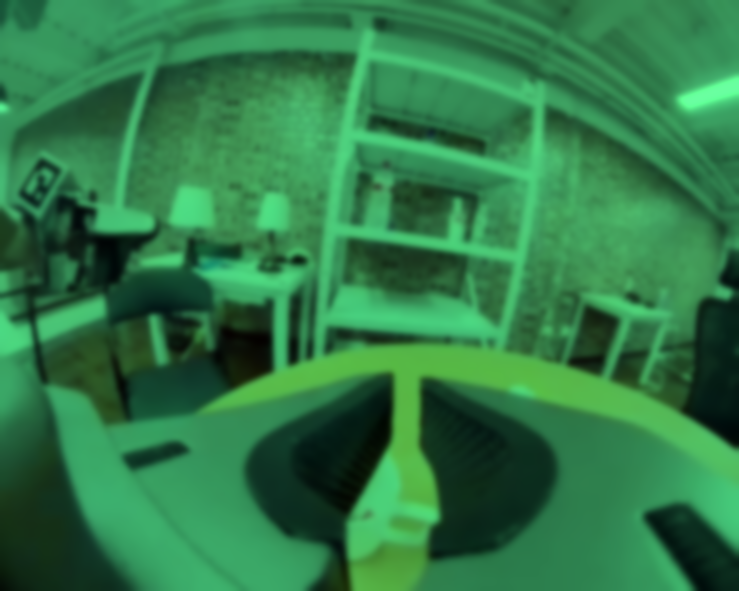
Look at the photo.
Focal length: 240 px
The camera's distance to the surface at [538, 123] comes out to 79.4 centimetres.
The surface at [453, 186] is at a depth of 140.6 centimetres.
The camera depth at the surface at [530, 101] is 76.5 centimetres.
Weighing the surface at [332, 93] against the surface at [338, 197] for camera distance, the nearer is the surface at [338, 197].
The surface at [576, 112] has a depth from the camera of 114.9 centimetres.
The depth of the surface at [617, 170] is 124.9 centimetres.
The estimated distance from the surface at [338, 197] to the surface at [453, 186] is 88.8 centimetres.
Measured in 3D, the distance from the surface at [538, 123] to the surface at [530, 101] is 12.4 centimetres.
